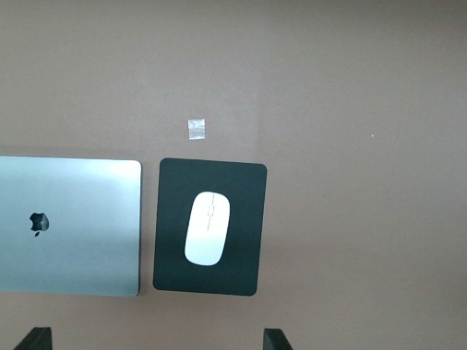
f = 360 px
Input: Splitting the image down the middle and listing items per half, on which half's list, left or right, does the silver laptop appear?
Output: Left.
Input: If this photo were mirrored by mistake, on which side of the silver laptop would the mouse appear, right or left?
Output: Left.
